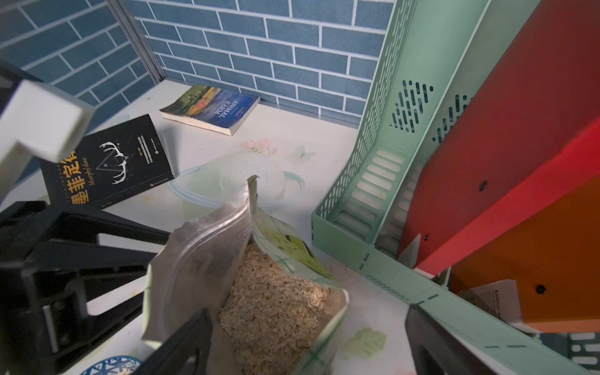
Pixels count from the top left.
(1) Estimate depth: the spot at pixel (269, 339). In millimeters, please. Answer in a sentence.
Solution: From the viewpoint of this photo, the spot at pixel (269, 339) is 255 mm away.
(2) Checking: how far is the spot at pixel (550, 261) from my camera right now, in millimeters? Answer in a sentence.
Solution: The depth at the spot at pixel (550, 261) is 193 mm.
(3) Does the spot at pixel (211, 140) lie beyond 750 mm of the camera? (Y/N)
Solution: N
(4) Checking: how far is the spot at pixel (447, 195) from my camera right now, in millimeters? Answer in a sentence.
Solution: The camera is separated from the spot at pixel (447, 195) by 226 mm.
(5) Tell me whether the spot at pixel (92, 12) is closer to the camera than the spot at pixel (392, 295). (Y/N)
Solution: N
